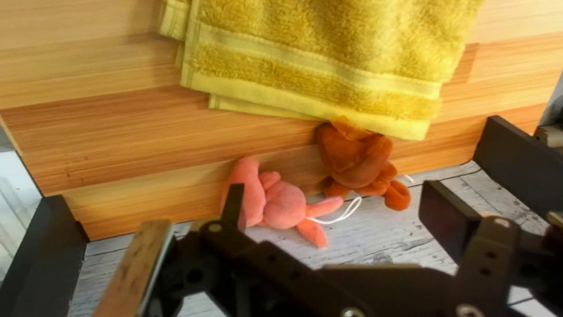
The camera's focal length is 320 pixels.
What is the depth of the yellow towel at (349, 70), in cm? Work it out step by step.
Physical size: about 16.0 cm
Endpoints: (181, 70), (454, 70)
Apparent size = 454 - 181 = 273 px
Distance = focal length * physical size / apparent size = 320 * 16.0 / 273 = 18.8 cm
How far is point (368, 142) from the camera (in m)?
0.211
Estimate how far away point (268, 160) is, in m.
0.231
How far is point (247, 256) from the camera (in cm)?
9.3
